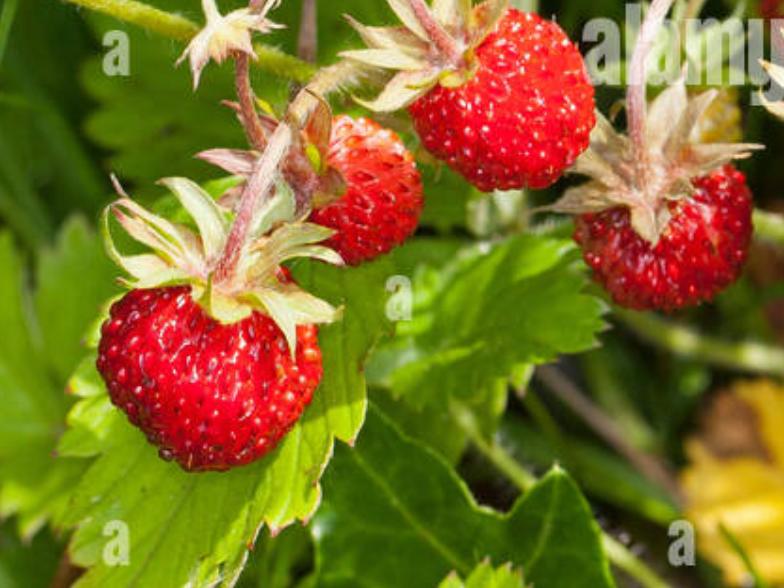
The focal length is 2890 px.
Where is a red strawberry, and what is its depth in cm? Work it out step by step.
Pixel: (208, 377)
Endpoints: (100, 345), (306, 406)
Size in the image = √((306 − 100)² + (406 − 345)²) = 215 px
Actual size ≈ 1.2 cm
Depth = focal length × actual size ÷ size in the image = 2890 × 1.2 ÷ 215 = 16.1 cm
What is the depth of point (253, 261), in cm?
15.8
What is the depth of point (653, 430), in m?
0.221
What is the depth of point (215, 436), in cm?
16.1
